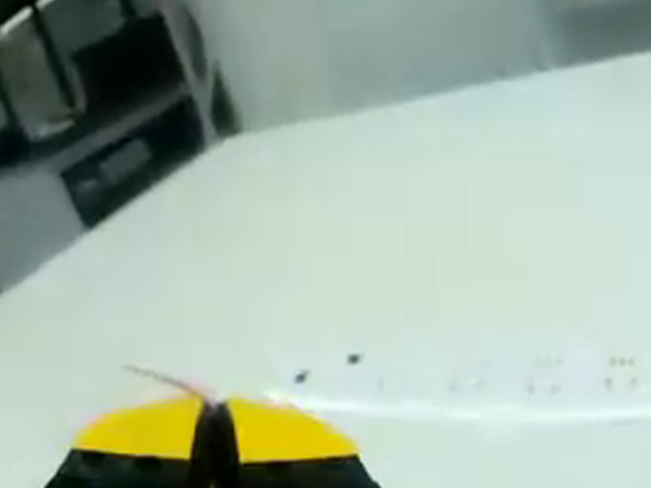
(1) What distance separates the spot at column 8, row 30 from the camera?
A) 3163 mm
B) 5501 mm
Solution: A
(2) Checking: how far is the spot at column 425, row 459 from my camera right now?
A) 243 mm
B) 158 mm
C) 103 mm
D) 67 mm
Solution: A
(3) What is the depth value of the pale strip located at column 538, row 370?
A) 378 mm
B) 190 mm
C) 268 mm
D) 135 mm
Solution: C
(4) how far is it the pale strip located at column 538, row 370 to the spot at column 8, row 30
A) 4151 mm
B) 9062 mm
C) 1901 mm
Solution: A
